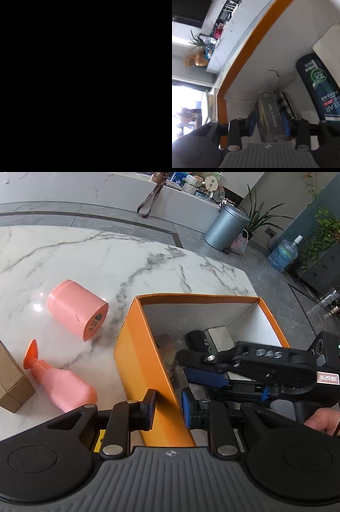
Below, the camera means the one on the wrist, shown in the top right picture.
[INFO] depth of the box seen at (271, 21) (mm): 113
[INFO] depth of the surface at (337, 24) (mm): 112
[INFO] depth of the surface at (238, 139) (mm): 66
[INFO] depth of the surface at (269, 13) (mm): 106
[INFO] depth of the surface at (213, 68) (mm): 2513
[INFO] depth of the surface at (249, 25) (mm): 1636
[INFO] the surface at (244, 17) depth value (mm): 1501
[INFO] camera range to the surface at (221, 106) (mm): 182
